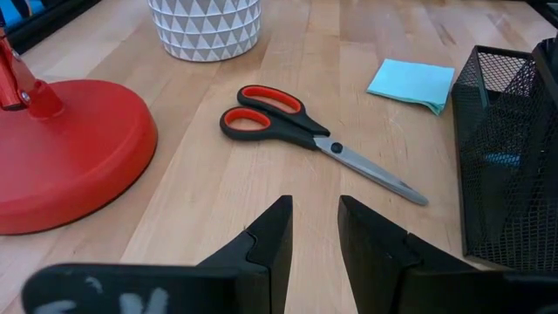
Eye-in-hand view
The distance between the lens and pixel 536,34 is 40 cm.
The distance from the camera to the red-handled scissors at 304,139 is 24 cm.
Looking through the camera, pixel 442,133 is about 26 cm away.
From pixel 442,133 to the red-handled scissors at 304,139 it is 13 cm.
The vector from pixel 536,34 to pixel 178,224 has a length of 54 cm.
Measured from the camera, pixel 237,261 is 6 cm away.
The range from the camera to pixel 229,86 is 30 cm.
